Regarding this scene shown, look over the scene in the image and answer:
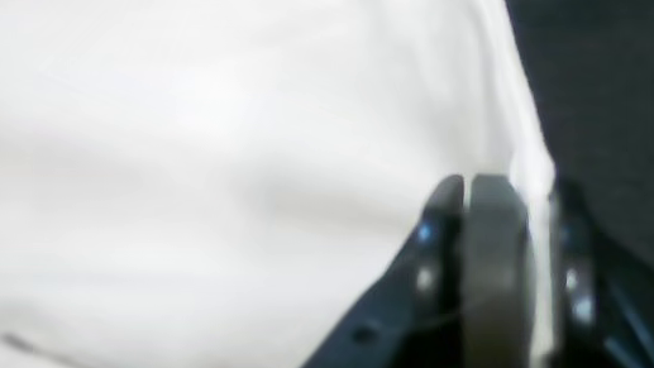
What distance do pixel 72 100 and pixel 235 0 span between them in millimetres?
42

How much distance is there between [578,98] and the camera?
15.4 cm

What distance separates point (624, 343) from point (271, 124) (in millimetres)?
102

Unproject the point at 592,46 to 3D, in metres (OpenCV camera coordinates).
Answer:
(0.061, -0.033, 0.157)

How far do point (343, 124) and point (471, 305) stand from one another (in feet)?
0.246

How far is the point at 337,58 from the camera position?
0.163 meters

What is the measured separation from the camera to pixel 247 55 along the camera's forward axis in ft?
0.565

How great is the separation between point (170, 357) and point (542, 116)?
0.308 ft

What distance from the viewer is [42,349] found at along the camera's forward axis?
15.8cm

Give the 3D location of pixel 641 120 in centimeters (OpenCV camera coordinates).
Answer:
(7.0, -1.5, 14.8)

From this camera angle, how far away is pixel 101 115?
0.573ft

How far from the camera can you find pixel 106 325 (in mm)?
154

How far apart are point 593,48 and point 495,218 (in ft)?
0.263

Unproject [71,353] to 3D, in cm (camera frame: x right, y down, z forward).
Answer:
(-5.0, 3.5, 15.5)

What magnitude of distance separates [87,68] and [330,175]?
6.5 centimetres

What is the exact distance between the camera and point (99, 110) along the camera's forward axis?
176mm

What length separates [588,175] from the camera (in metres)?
0.148

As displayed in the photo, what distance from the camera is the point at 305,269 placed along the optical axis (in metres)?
0.146
